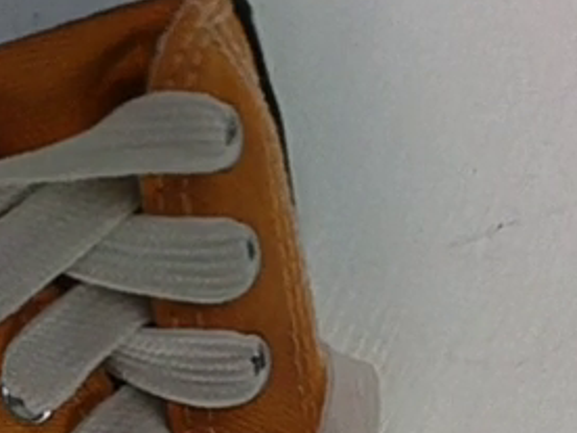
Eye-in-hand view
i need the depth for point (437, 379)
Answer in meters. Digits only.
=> 0.189
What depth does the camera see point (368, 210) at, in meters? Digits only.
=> 0.167
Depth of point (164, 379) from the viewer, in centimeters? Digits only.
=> 9.7
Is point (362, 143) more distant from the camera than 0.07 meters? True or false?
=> True.
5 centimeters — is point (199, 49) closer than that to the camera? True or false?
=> False.
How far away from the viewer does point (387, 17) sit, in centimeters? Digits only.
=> 15.8
